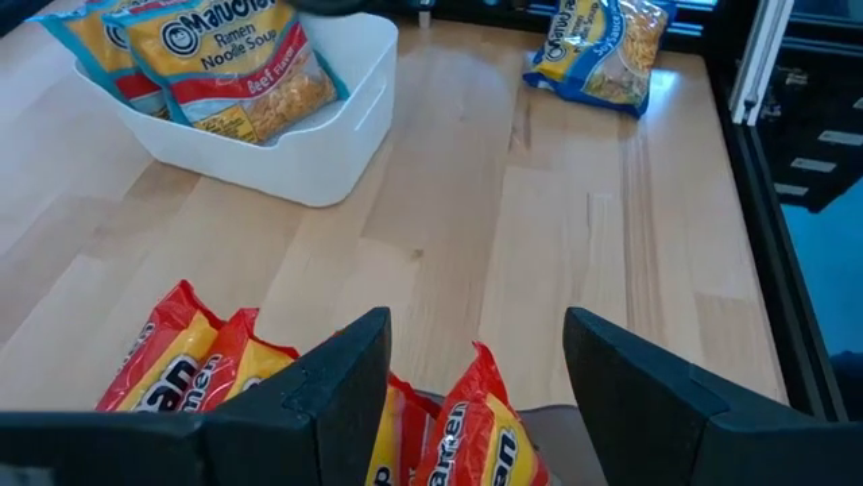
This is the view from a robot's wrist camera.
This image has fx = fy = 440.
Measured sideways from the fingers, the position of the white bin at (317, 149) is 0.086m to the left.
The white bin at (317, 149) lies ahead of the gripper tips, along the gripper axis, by 0.187m.
